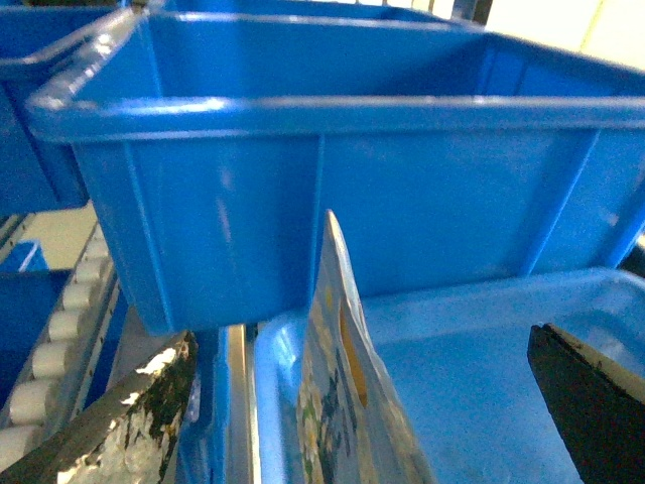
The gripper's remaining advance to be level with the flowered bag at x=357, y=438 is 1.4 cm.
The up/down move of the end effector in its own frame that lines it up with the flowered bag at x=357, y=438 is 5.8 cm down.
